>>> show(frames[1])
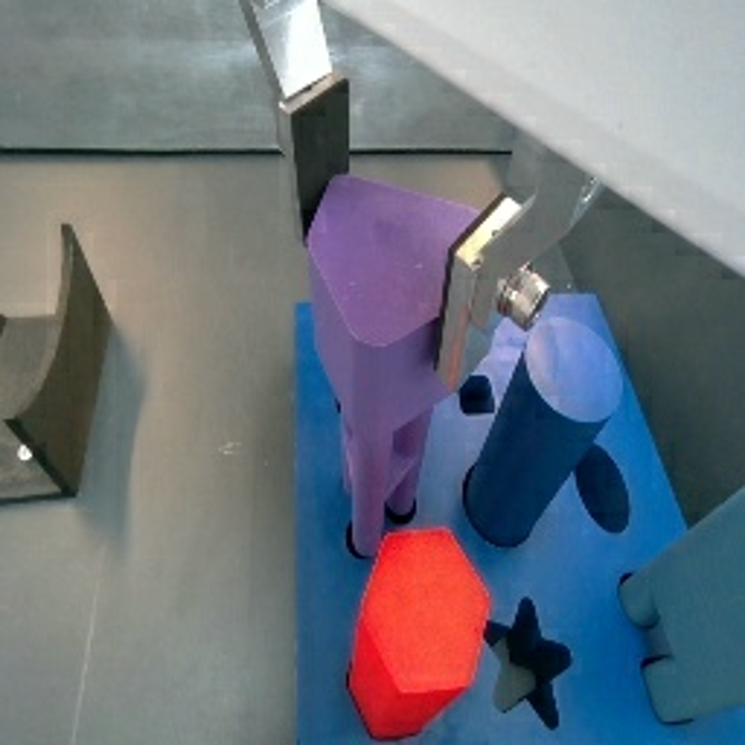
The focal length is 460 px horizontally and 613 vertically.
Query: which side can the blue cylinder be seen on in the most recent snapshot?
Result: Right.
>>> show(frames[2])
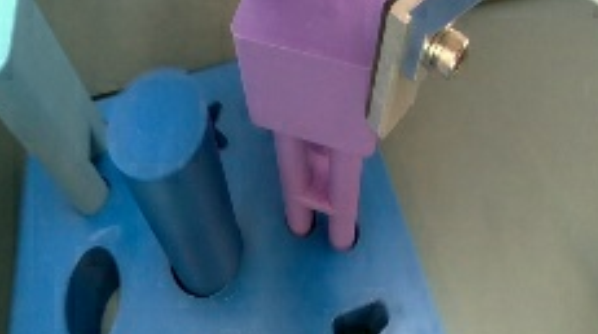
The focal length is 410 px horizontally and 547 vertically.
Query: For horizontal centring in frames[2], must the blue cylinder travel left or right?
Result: Right.
